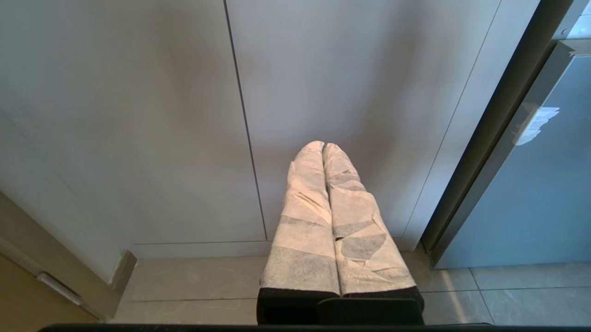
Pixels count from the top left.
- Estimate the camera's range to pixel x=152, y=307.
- 1011 millimetres.
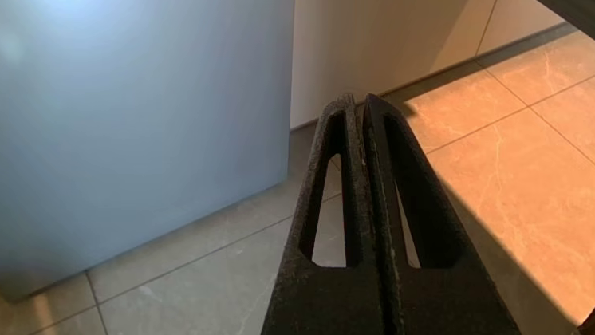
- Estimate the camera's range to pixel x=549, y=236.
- 1175 millimetres.
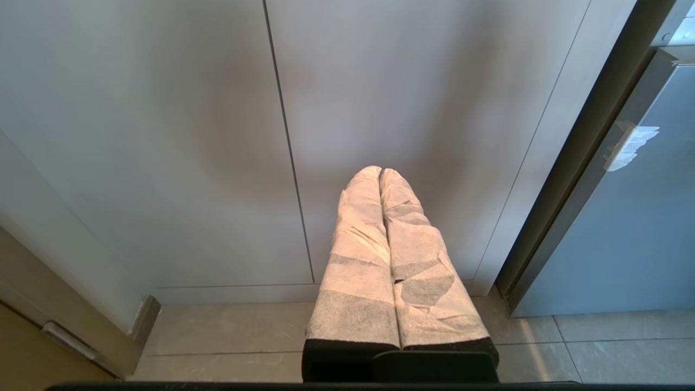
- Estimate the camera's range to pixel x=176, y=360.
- 1013 millimetres.
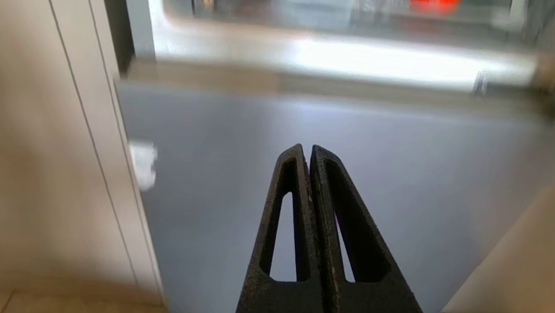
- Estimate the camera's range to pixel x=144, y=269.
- 973 millimetres.
